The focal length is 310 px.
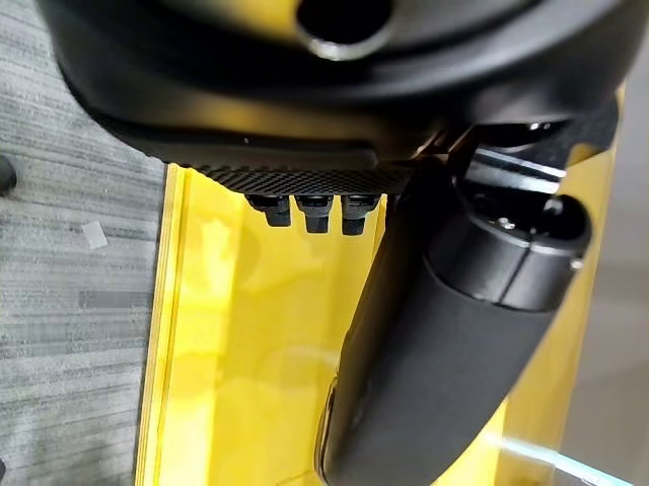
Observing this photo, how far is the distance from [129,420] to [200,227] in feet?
1.41

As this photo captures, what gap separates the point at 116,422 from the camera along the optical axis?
1.870 feet

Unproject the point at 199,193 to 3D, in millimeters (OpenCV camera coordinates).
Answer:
(-204, -87, 444)

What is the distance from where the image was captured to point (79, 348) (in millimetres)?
518

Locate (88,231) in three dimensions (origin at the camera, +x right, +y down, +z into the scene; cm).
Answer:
(-41.9, -3.8, 51.0)

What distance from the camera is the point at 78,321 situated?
513 millimetres

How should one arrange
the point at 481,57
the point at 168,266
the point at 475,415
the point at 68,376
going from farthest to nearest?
the point at 68,376
the point at 168,266
the point at 475,415
the point at 481,57

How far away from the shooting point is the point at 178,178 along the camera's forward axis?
0.42 m

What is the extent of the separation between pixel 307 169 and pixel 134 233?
611mm

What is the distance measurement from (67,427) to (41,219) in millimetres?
354

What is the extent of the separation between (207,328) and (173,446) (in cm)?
18.4

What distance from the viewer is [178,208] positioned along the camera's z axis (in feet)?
1.42

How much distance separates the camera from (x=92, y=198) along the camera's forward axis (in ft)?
1.67

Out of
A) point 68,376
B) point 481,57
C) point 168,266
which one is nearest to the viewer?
point 481,57

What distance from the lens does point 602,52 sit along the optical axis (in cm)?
3.9

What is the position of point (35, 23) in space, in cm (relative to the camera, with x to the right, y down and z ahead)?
(-45.5, -34.4, 44.1)

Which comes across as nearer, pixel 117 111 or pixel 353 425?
pixel 117 111

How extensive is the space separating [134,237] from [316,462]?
1.936ft

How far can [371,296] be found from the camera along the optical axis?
0.222 ft

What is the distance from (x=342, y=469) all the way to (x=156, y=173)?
0.63 metres

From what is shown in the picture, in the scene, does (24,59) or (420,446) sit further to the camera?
(24,59)

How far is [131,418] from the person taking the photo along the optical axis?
58.8 centimetres

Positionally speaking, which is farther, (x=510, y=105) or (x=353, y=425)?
(x=353, y=425)
